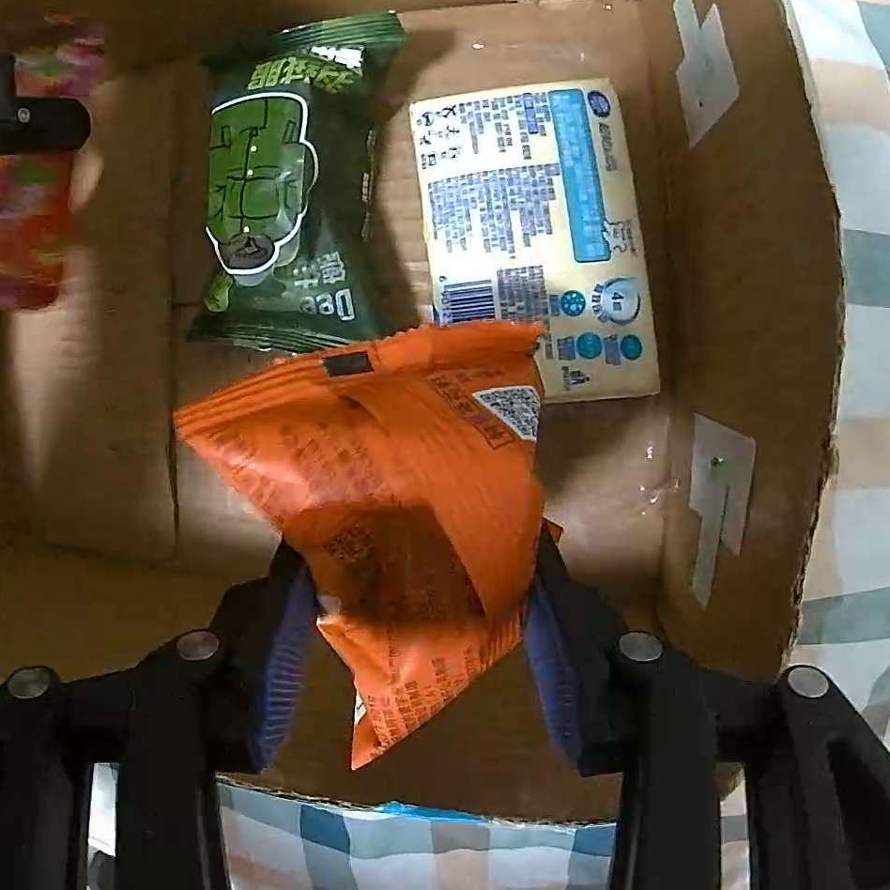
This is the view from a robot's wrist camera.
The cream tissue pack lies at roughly 148 mm from the camera.
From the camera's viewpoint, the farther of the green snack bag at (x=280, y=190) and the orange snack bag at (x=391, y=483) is the green snack bag.
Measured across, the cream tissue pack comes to 59 mm.
